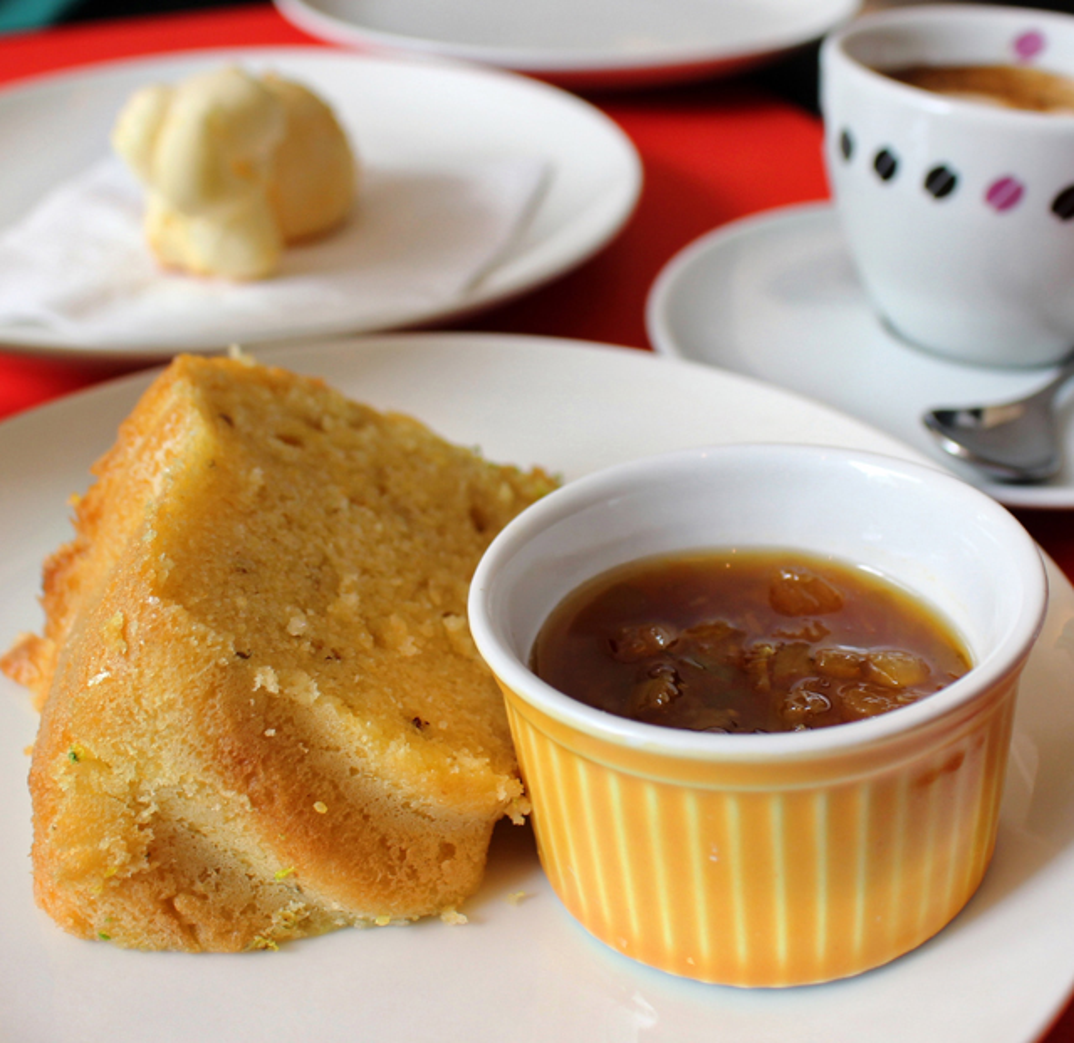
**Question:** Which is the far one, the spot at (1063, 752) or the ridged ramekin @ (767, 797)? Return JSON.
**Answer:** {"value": "spot at (1063, 752)"}

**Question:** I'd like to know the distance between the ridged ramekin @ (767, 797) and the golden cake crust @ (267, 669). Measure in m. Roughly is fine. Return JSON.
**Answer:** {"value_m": 0.07}

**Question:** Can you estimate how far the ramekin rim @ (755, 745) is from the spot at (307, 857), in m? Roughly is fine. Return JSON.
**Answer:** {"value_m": 0.07}

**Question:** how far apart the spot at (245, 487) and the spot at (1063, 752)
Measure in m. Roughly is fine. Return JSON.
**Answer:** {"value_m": 0.13}

